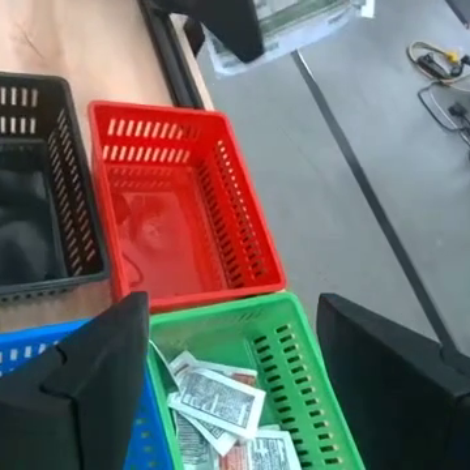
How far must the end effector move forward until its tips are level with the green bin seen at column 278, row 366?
It's 0.146 m.

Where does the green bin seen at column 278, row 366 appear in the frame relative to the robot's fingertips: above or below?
The green bin seen at column 278, row 366 appears below the robot's fingertips in the frame.

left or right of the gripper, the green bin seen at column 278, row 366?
From what I can see, right.

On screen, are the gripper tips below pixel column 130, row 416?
No.

